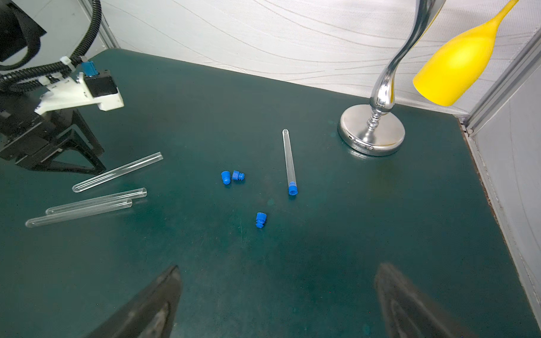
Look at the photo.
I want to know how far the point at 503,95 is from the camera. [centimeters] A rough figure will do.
43 cm

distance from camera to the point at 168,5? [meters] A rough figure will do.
0.58 m

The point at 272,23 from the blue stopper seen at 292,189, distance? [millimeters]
421 mm

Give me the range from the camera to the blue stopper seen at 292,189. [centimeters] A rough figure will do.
36 cm

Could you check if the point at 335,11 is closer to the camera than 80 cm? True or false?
True

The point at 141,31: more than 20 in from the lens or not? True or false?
True

